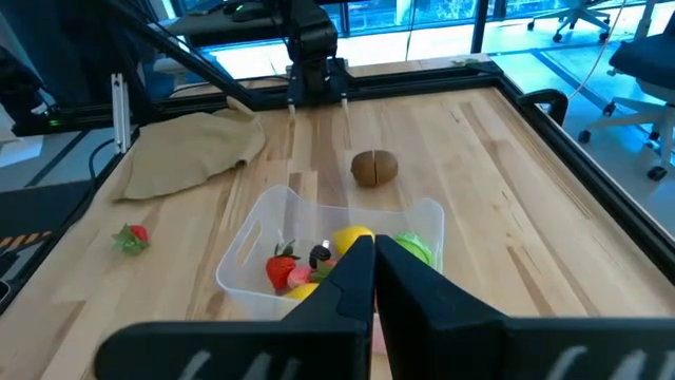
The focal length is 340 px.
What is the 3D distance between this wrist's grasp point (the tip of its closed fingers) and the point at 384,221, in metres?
0.31

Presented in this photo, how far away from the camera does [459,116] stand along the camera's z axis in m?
0.63

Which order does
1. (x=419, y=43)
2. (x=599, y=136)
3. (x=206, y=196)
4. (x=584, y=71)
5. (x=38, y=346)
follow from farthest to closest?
(x=419, y=43), (x=584, y=71), (x=599, y=136), (x=206, y=196), (x=38, y=346)

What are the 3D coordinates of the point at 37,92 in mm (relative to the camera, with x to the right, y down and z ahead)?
(-672, -220, 750)

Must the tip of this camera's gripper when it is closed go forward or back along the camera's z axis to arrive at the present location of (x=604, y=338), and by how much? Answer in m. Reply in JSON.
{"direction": "back", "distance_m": 0.074}

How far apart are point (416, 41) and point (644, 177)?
2.27m

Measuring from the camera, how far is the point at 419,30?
3568 mm

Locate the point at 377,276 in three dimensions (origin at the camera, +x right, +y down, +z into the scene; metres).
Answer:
(0.009, 0.021, 0.088)

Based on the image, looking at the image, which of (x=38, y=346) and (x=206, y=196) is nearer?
(x=38, y=346)

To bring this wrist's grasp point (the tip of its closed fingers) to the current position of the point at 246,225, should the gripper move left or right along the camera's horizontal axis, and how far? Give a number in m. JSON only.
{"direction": "left", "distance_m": 0.111}

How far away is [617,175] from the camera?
1799mm

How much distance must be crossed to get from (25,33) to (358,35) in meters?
2.73

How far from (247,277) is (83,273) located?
0.22 m

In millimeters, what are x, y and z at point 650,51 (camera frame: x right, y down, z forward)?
(1521, -698, 1688)

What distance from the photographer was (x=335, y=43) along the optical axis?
0.65 m

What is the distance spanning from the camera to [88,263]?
43.2 cm

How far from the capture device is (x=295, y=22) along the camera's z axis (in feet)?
2.00

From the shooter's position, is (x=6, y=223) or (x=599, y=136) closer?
(x=6, y=223)

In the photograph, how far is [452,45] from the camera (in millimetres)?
3164

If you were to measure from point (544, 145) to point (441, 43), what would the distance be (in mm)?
3063

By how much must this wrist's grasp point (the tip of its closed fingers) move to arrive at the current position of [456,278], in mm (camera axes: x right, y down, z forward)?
(113, 75, 264)

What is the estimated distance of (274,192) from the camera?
1.347 ft

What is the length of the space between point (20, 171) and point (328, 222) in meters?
2.73

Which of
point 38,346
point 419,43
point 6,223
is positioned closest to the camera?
point 38,346

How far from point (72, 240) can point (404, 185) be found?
18.39 inches

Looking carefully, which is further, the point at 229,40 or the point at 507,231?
the point at 229,40

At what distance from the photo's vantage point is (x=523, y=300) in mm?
347
